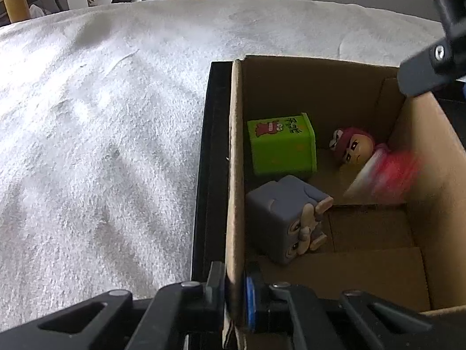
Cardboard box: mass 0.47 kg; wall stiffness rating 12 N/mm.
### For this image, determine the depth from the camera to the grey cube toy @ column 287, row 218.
18.9 cm

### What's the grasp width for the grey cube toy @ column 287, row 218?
5.6 cm

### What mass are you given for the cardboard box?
The cardboard box's mass is given as 0.47 kg.

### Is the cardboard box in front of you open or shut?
The cardboard box is open at the top.

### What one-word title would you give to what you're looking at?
Toys

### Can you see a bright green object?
Yes, there is a bright green block-shaped object in view.

